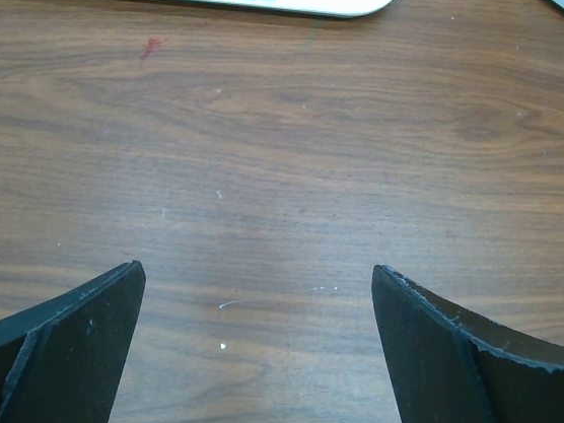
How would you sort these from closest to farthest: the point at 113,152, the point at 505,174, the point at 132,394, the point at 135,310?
1. the point at 135,310
2. the point at 132,394
3. the point at 113,152
4. the point at 505,174

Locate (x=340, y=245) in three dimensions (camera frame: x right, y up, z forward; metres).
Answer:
(0.041, -0.024, 0.281)

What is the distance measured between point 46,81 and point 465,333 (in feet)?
1.04

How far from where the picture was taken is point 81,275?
0.26 meters

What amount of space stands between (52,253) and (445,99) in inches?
12.17

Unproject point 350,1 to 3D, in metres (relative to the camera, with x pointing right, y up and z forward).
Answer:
(0.054, 0.165, 0.308)

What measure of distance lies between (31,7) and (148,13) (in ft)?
0.29

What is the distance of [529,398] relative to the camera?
0.06 metres

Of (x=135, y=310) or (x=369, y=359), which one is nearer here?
(x=135, y=310)

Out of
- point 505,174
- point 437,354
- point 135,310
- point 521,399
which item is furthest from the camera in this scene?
point 505,174

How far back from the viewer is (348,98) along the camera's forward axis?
0.30 meters

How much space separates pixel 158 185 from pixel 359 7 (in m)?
0.20

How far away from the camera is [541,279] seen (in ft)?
0.95

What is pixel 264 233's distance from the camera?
0.912 ft

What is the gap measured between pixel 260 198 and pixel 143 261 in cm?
9.1

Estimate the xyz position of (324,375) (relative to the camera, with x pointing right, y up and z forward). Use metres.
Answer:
(0.028, -0.110, 0.265)

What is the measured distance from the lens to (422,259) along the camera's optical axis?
0.932 ft

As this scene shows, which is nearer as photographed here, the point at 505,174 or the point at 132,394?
the point at 132,394

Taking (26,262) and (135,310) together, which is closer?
(135,310)

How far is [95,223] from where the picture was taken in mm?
270

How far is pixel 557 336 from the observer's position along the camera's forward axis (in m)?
0.28

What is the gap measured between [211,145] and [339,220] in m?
0.11

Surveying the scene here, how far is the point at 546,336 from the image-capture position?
28.1cm
